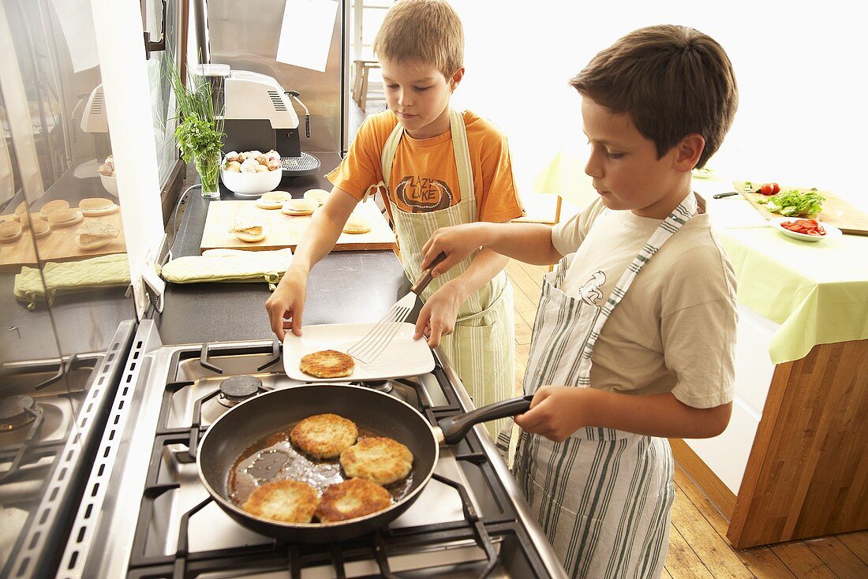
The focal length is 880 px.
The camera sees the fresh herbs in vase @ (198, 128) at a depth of 1.95 metres.
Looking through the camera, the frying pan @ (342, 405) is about 1.13 metres away.
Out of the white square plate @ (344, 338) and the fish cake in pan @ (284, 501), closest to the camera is the fish cake in pan.
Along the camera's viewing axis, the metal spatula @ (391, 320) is 1.31 metres out.
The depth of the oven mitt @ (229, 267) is 1.52 metres.
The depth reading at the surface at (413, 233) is 1.49 metres.
